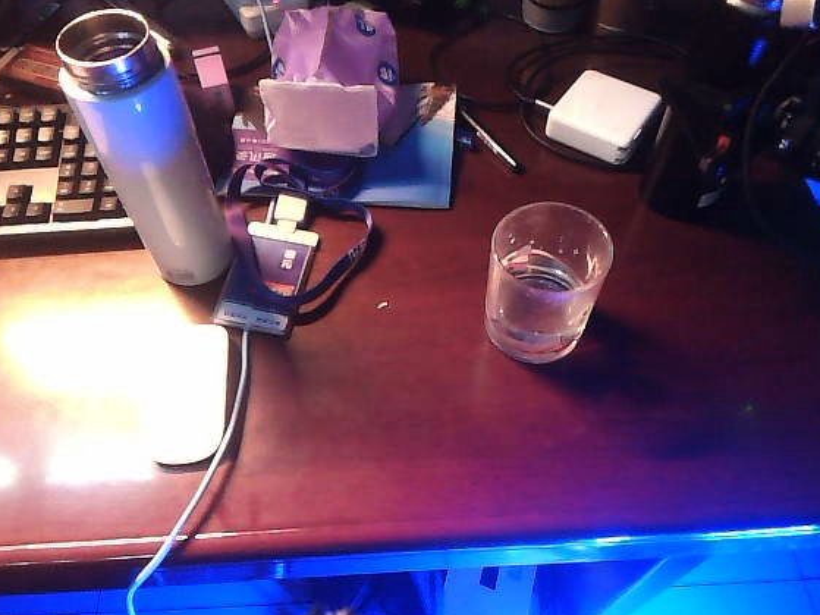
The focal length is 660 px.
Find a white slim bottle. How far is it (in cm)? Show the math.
Location: (143, 159)
Edges: (99, 163), (197, 132)
Size in pixels = sqrt((197 - 99)^2 + (163 - 132)^2) = 103 px
Actual size: about 6.6 cm
Depth = focal length * actual size / size in pixels = 660 * 6.6 / 103 = 42.3 cm
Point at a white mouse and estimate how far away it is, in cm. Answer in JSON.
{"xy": [189, 394], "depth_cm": 48.3}
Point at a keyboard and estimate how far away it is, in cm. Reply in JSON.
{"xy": [5, 169], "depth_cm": 57.9}
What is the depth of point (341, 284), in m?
0.540
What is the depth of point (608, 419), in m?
0.474
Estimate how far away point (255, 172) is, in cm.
58.7
